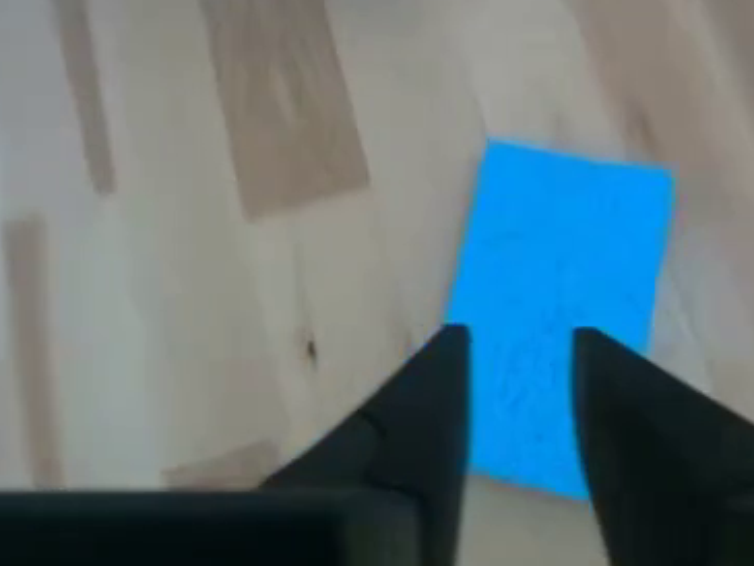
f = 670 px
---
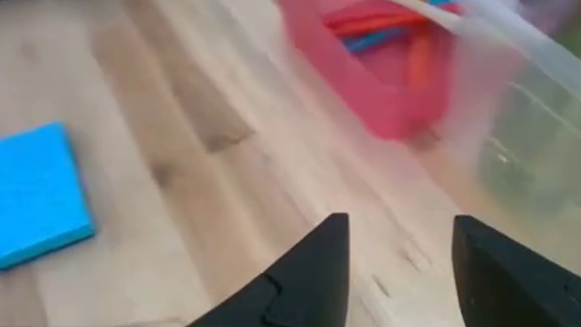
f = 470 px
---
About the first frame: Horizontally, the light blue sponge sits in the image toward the right.
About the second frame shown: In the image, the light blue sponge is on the left.
